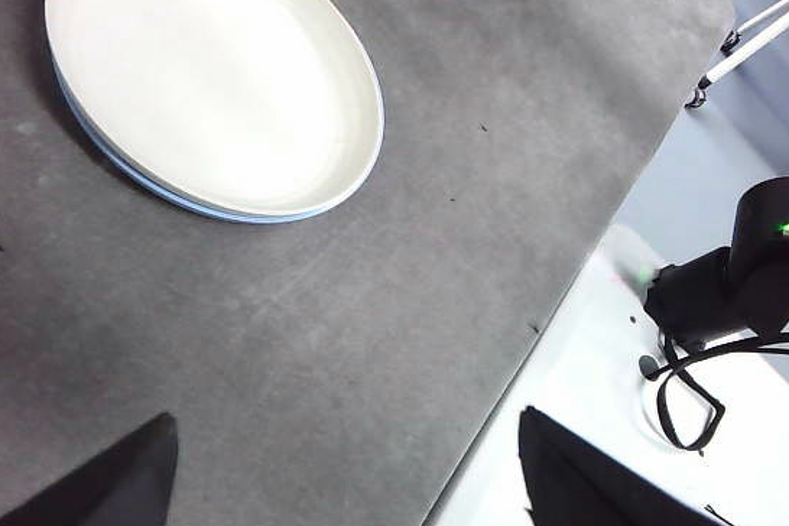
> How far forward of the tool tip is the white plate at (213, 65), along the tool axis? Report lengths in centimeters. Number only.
32.2
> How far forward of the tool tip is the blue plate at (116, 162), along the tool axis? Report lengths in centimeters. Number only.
23.8
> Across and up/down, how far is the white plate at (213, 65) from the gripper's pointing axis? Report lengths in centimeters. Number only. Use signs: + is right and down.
(-8.6, -4.8)
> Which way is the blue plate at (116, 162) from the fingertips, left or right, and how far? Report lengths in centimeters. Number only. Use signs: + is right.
-12.4
